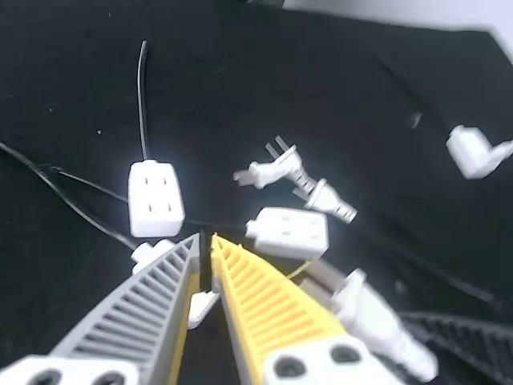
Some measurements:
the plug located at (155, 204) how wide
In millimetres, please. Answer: 32
